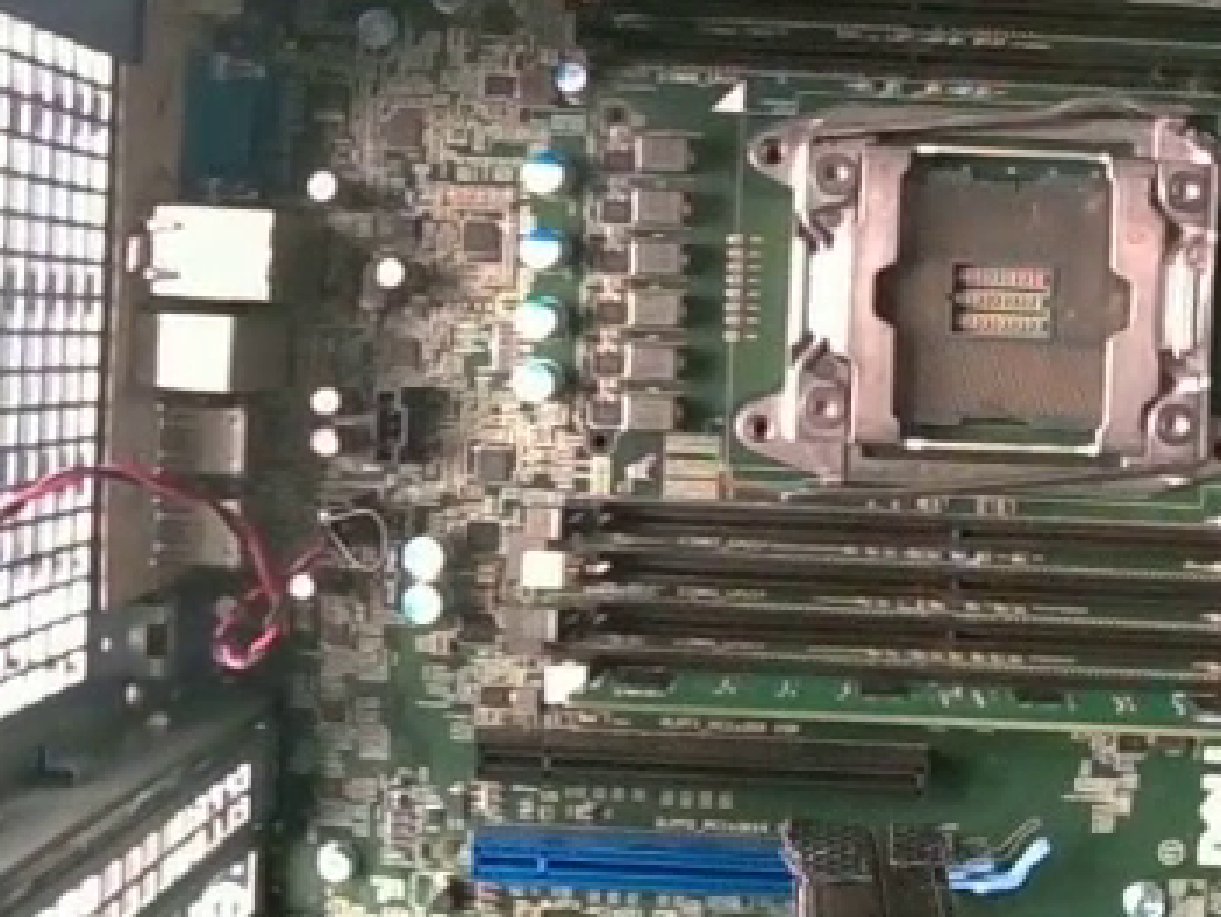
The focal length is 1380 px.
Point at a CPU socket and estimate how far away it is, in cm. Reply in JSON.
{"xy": [999, 298], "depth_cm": 27.8}
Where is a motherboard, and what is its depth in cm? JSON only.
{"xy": [922, 329], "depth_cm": 27.7}
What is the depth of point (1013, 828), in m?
0.28
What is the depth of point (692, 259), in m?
0.28
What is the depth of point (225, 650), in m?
0.28
